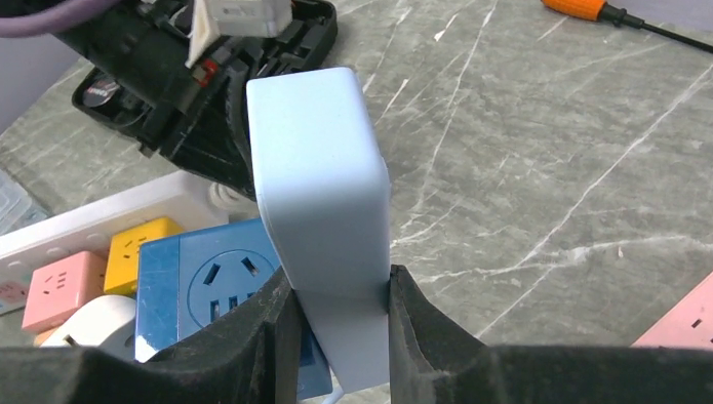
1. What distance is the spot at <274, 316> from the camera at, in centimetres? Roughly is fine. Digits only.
10
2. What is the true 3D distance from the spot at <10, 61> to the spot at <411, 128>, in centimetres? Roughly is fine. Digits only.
59
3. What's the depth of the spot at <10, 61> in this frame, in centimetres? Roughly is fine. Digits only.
64
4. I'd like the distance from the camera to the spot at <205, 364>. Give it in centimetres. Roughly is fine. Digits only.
7
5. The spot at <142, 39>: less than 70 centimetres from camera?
Yes
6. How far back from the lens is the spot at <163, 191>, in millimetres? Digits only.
390
